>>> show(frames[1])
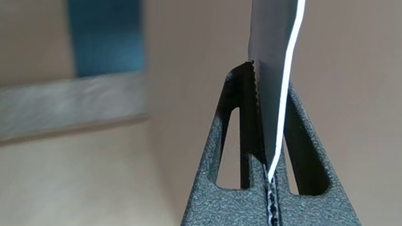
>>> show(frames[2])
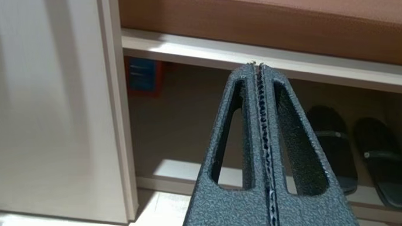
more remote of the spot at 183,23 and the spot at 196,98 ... spot at 196,98
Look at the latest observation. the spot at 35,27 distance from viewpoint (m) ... 0.54
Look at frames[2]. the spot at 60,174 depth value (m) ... 0.77
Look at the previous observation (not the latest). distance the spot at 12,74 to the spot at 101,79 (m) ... 0.31
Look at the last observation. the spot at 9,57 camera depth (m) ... 0.58
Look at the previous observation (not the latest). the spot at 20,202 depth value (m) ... 1.07
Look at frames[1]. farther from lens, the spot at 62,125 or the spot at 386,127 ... spot at 62,125
